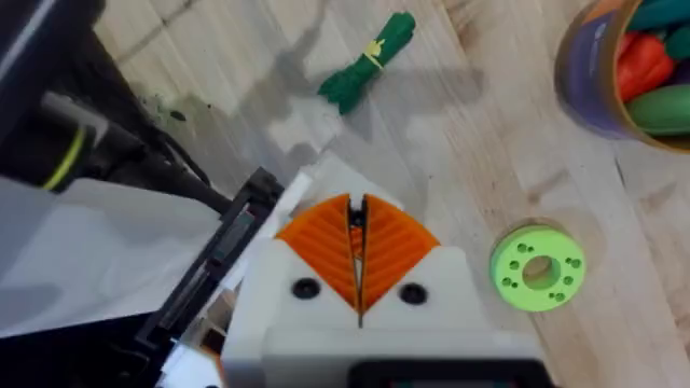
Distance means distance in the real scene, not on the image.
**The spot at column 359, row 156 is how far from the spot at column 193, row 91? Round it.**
Approx. 7 inches

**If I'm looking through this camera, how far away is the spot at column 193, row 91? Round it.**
Approx. 14 inches

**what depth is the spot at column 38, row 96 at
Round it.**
Approx. 3 inches

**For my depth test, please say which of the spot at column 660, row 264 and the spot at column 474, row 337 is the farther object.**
The spot at column 660, row 264

